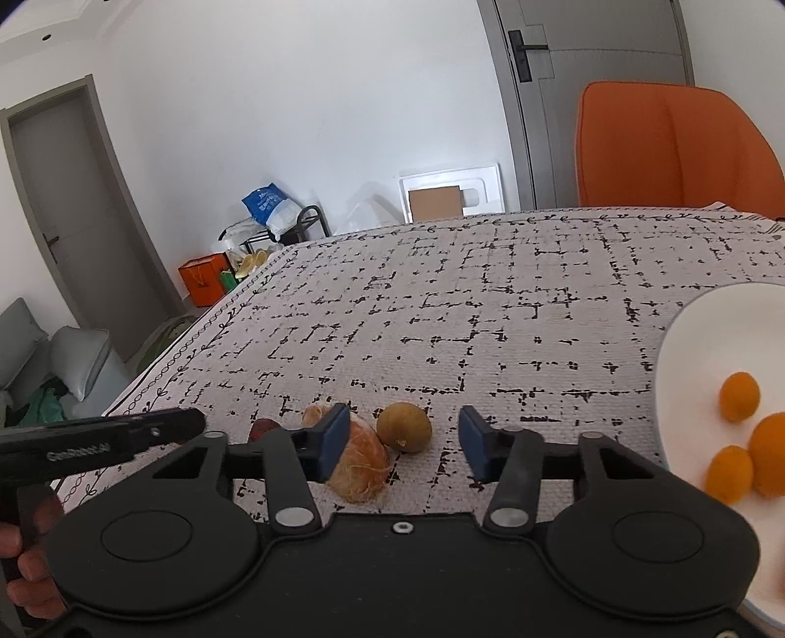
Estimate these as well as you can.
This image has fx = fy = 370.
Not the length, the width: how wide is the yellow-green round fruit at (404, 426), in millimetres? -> 28
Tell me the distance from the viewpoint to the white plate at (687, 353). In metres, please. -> 0.139
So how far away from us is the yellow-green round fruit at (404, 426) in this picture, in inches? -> 6.8
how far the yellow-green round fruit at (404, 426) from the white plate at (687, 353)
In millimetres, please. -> 146
